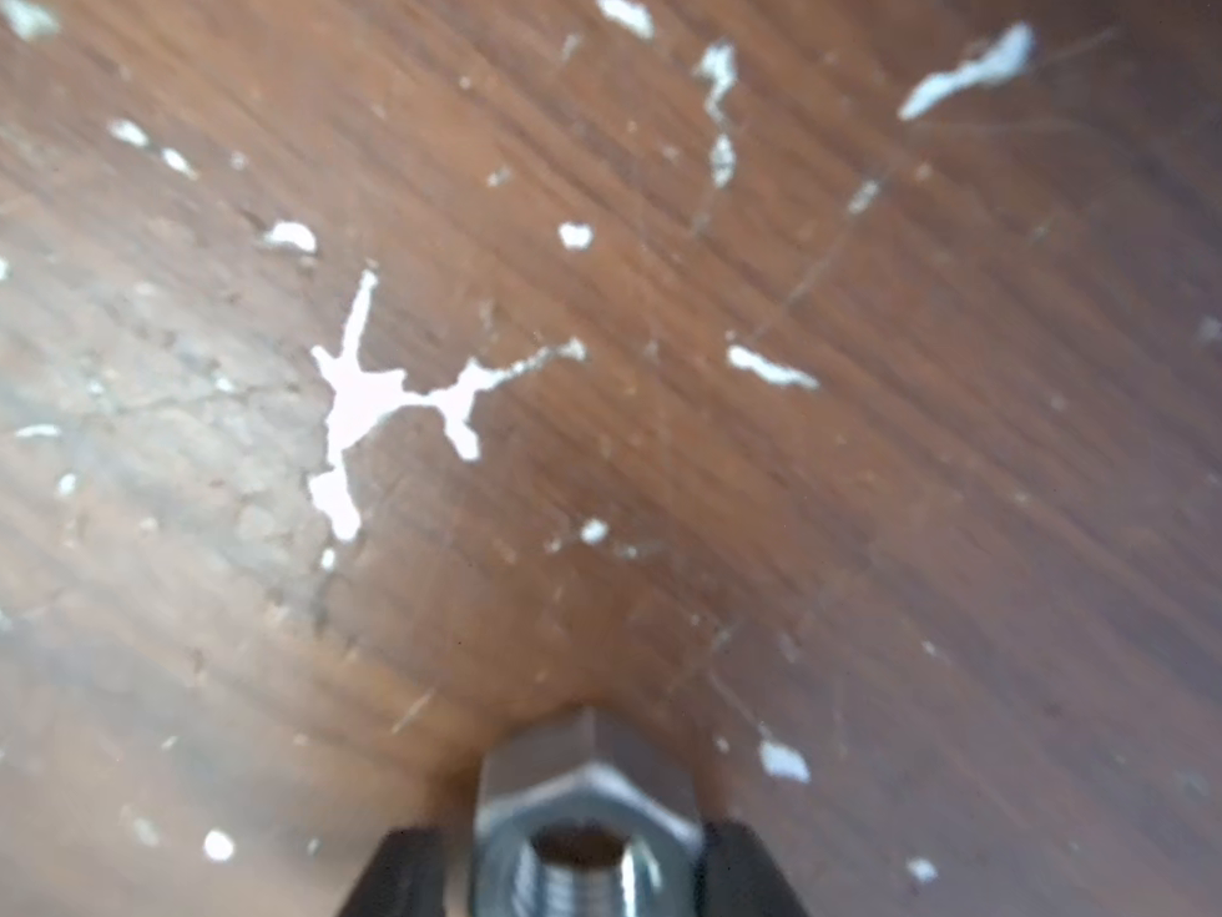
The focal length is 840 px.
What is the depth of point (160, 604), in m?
0.093
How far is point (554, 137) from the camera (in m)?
0.082
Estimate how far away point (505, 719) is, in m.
0.095
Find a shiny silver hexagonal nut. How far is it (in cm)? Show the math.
Location: (587, 810)
Endpoints: (474, 836), (698, 861)
Apparent size = √((698 - 474)² + (861 - 836)²) = 225 px
True size ≈ 2.4 cm
Depth = focal length · true size / apparent size = 840 · 2.4 / 225 = 9.0 cm
